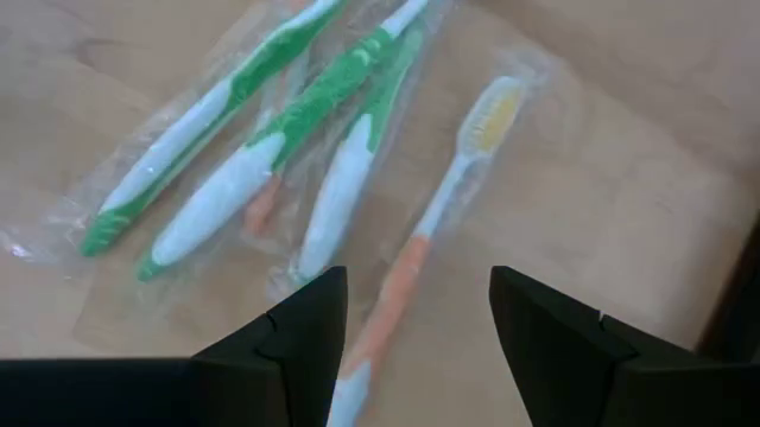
Question: A point one quarter of the way from the white-and-orange toothbrush near [489, 120] toward the green toothbrush near [198, 125] lies on which side of the white-and-orange toothbrush near [489, 120], left or right?
Answer: left

Question: In this photo, which way should my eyes move to go from the green toothbrush near [198, 125] to the white-and-orange toothbrush near [489, 120], right or left?
Answer: right

